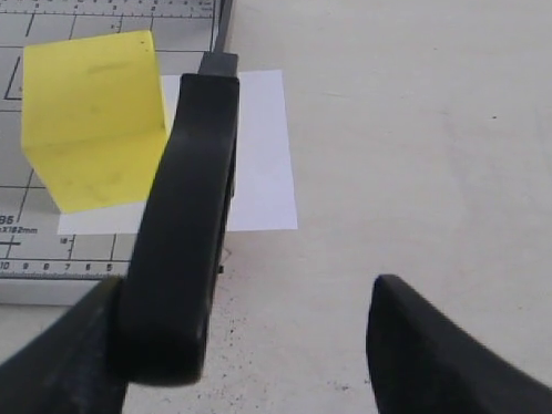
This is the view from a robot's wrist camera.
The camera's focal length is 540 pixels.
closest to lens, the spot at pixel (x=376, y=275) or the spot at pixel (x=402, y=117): The spot at pixel (x=376, y=275).
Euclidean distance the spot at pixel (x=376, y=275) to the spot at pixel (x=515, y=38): 22.1 centimeters.
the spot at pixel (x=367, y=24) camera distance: 40.4 centimeters.
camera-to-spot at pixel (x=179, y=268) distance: 11.2 centimeters.
